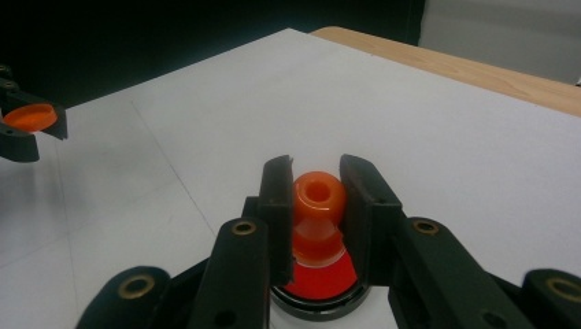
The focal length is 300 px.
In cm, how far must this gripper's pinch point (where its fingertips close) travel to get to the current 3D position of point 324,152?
15.4

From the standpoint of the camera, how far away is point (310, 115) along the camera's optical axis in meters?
0.312

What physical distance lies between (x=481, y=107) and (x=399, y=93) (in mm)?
78

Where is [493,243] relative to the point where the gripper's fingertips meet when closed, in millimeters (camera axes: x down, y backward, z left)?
(41, -67, -115)

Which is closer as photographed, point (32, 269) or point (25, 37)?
point (32, 269)

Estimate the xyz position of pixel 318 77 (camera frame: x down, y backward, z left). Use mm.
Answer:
(-109, -375, -36)

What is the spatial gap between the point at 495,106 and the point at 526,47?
1.380 meters

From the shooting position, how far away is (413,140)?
0.260 m

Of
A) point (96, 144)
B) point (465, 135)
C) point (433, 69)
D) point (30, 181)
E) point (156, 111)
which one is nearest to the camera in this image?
point (465, 135)

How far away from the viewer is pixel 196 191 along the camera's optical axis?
24.9 centimetres

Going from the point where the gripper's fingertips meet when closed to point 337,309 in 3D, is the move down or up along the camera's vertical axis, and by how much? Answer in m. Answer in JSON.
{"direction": "down", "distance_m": 0.068}

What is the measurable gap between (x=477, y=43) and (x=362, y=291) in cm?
164.5

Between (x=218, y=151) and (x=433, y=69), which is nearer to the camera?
(x=218, y=151)

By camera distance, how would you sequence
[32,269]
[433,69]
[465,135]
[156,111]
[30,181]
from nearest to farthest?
[32,269] → [465,135] → [30,181] → [156,111] → [433,69]

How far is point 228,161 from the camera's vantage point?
273 millimetres

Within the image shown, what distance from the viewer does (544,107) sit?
10.66 inches

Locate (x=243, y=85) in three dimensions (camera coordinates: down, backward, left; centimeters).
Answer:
(-10.1, -38.5, 6.0)

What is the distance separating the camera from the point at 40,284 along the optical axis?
0.657 feet

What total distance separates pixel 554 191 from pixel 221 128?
28.4 centimetres

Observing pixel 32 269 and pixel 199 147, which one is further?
pixel 199 147

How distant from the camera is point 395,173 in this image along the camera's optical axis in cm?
23.4

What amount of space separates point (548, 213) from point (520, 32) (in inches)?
58.63

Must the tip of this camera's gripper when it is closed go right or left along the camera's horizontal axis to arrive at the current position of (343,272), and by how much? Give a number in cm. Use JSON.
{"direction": "right", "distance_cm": 2.1}

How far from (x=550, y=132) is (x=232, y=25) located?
0.540 metres

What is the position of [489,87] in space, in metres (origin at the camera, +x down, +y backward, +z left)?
(-0.089, -0.342, -0.232)

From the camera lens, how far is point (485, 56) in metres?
1.408

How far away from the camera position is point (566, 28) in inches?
46.19
